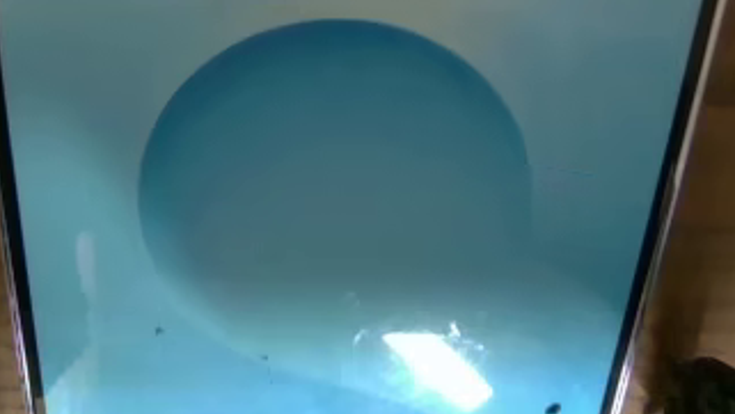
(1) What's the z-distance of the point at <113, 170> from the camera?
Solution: Approximately 74 mm
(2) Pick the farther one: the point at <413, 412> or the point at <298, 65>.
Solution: The point at <413, 412>
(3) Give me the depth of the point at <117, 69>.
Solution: Approximately 69 mm
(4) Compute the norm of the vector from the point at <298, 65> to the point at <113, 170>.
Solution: Approximately 22 mm
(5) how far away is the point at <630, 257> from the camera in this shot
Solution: Approximately 85 mm
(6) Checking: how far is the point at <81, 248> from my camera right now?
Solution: Approximately 78 mm
